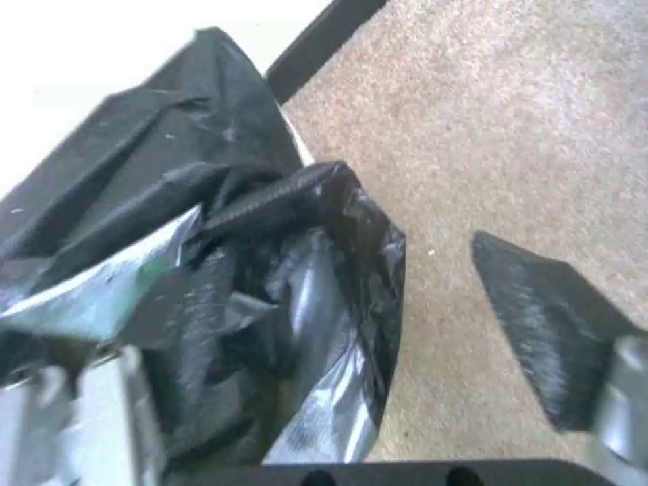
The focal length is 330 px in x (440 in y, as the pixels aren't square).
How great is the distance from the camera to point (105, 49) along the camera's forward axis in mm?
393

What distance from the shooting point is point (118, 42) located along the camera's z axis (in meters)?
0.39

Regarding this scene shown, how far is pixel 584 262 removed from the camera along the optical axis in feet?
1.02

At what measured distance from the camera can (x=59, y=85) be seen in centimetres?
39.2

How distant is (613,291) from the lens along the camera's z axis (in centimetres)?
29.8
